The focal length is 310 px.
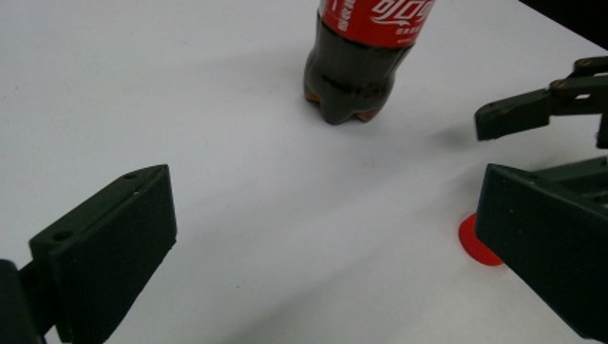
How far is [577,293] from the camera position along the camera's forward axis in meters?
0.067

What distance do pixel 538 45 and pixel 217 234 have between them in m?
0.432

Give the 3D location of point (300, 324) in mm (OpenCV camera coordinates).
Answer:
(-2, 69, 141)

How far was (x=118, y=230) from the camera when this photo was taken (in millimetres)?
67

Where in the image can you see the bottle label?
(376, 12)

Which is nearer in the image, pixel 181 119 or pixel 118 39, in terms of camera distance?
pixel 181 119

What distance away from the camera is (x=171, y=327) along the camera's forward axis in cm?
13.0

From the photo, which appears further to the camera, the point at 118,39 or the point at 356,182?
the point at 118,39

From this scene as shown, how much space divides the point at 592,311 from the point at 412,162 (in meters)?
0.156

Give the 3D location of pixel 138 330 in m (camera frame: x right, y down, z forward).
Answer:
(-0.068, 0.065, 0.127)

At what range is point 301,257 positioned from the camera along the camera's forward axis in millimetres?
160

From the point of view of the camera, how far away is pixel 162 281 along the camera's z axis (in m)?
0.140

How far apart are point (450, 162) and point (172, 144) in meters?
0.188

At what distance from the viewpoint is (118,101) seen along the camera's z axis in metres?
0.199

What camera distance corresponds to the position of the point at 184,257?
5.85 inches

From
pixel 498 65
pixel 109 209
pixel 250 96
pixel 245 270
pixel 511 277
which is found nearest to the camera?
pixel 109 209

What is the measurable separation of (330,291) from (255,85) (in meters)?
0.156

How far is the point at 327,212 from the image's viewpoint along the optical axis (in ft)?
0.586
